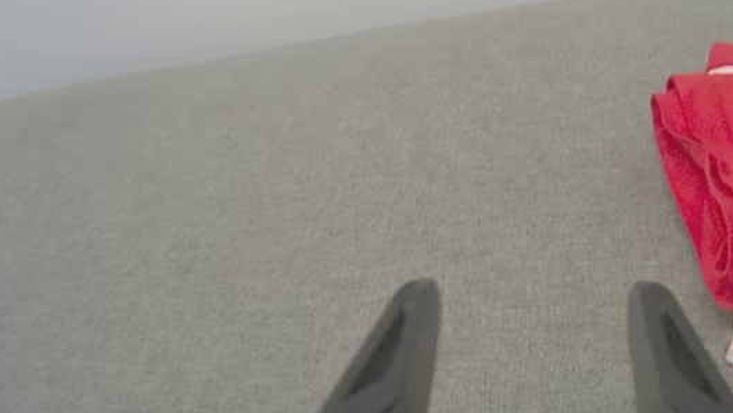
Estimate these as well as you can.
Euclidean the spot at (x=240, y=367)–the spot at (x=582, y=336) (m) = 0.142
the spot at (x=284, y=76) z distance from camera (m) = 0.478
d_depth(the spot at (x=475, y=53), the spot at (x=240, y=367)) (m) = 0.122
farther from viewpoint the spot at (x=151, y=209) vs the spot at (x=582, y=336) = spot at (x=151, y=209)
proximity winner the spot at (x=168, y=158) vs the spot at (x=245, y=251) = spot at (x=245, y=251)
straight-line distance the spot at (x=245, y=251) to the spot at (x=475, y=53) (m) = 0.186
